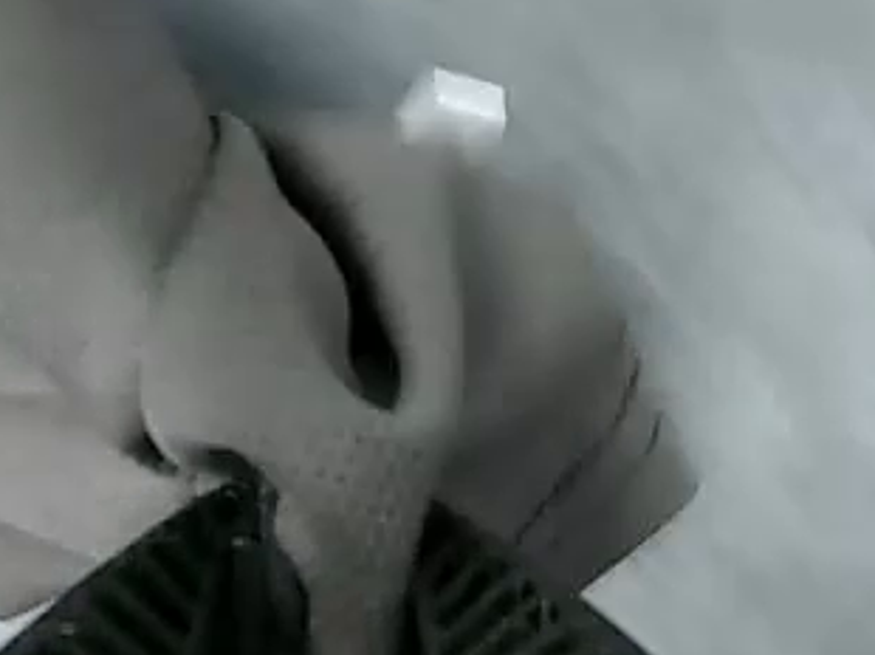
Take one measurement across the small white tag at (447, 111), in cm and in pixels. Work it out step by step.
Physical span: about 1.9 cm
Opposite edges: (404, 100), (505, 126)
Span in pixels = sqrt((505 - 404)^2 + (126 - 100)^2) = 104 px
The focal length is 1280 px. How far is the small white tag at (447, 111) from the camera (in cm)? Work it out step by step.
Depth = focal length * physical span / span in pixels = 1280 * 1.9 / 104 = 23.4 cm
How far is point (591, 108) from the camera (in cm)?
23.6
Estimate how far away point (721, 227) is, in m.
0.239
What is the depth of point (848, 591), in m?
0.253
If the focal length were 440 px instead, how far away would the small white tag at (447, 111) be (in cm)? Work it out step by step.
Depth = focal length * physical span / span in pixels = 440 * 1.9 / 104 = 8.0 cm
